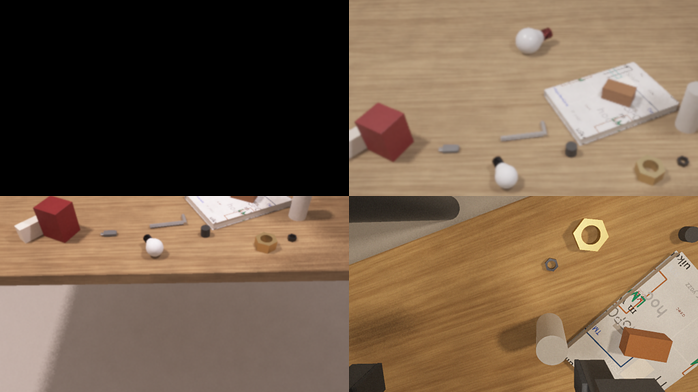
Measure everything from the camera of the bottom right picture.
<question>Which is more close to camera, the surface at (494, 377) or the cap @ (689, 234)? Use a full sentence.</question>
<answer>In the comparison between the surface at (494, 377) and the cap @ (689, 234), the closer to the camera is the cap @ (689, 234).</answer>
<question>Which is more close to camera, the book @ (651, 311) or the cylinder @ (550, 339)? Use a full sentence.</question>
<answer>In the comparison between the book @ (651, 311) and the cylinder @ (550, 339), the closer to the camera is the cylinder.</answer>
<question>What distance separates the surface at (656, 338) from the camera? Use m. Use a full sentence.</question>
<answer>The depth of the surface at (656, 338) is 0.386 m.</answer>
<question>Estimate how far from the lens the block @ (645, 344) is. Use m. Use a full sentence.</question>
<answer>Relative to the camera, the block @ (645, 344) sits at a depth of 0.388 m.</answer>
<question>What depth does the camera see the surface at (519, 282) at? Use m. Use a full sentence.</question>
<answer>The depth of the surface at (519, 282) is 0.422 m.</answer>
